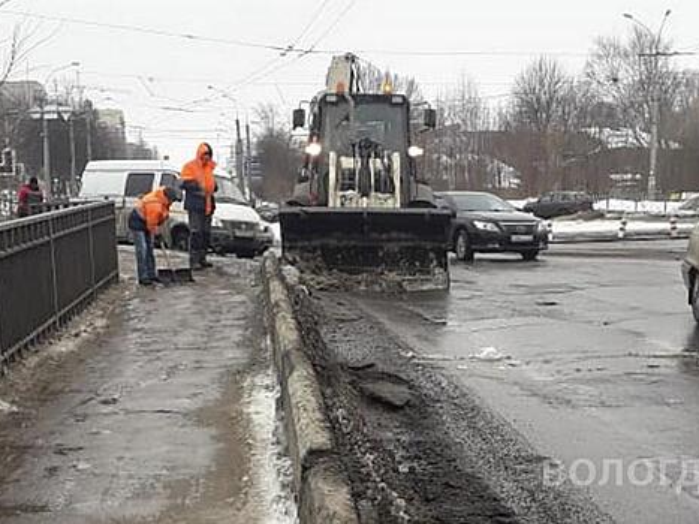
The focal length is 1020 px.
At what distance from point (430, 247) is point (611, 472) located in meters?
9.37

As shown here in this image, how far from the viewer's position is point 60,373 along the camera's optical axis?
26.7ft

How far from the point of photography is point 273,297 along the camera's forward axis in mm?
10313

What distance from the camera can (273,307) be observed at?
9.63 metres

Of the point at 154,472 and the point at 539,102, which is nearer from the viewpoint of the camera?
the point at 154,472

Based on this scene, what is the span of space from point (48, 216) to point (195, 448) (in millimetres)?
4533

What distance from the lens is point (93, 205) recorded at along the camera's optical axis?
12.6 metres

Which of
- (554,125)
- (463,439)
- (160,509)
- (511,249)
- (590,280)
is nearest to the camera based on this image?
(160,509)

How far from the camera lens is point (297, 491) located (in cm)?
482

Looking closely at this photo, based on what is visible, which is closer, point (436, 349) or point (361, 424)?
point (361, 424)

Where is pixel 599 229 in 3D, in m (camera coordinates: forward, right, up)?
(40.97, 10.16, 1.31)

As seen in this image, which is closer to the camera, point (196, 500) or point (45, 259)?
point (196, 500)

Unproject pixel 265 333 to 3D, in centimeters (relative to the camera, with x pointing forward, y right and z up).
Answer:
(992, -81, -69)

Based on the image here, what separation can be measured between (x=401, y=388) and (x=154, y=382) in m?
1.87

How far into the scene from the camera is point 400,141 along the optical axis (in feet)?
55.2

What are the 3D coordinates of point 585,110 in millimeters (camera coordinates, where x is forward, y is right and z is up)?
(78681, 18450, 11856)

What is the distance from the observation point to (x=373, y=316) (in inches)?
471

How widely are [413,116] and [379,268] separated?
23.4 feet

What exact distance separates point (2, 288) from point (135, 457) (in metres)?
2.62

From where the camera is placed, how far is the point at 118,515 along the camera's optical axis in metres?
4.81

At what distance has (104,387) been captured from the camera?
763 centimetres

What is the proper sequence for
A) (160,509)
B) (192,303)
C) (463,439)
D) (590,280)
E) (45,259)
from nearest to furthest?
1. (160,509)
2. (463,439)
3. (45,259)
4. (192,303)
5. (590,280)

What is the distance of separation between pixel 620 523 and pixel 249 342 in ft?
17.3
